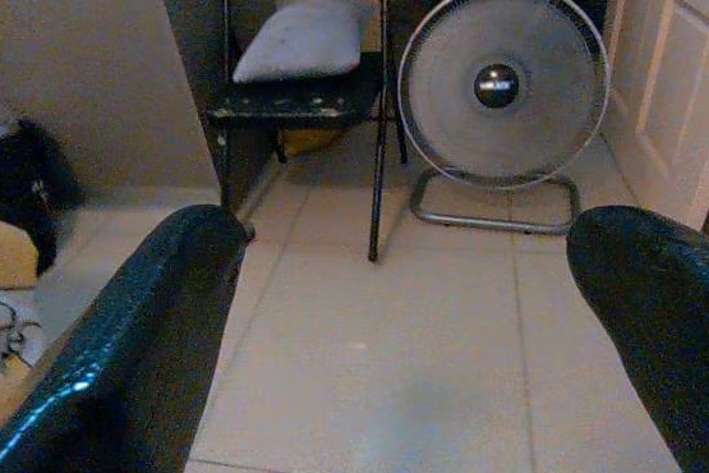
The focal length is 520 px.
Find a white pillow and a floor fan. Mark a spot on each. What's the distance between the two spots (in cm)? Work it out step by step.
White pillow: pixel (312, 37), depth ≈ 103.6 cm
Floor fan: pixel (505, 68), depth ≈ 105.2 cm
Offset across the image ≈ 39.3 cm
Depth offset = 105.2 - 103.6 = 1.6 cm
Distance = √(offset across the image² + depth offset²) = √(39.3² + 1.6²) = 39.3 cm
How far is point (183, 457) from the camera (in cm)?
7.5
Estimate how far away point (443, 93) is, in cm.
109.8
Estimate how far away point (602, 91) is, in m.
1.072
